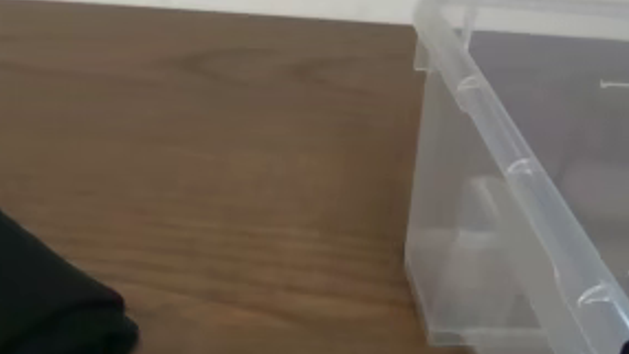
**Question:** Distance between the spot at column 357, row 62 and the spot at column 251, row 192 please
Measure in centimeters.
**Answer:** 19.4 centimetres

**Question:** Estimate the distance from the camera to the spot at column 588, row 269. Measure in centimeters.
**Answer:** 18.3 centimetres

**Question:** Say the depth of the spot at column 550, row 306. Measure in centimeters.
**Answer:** 18.4 centimetres

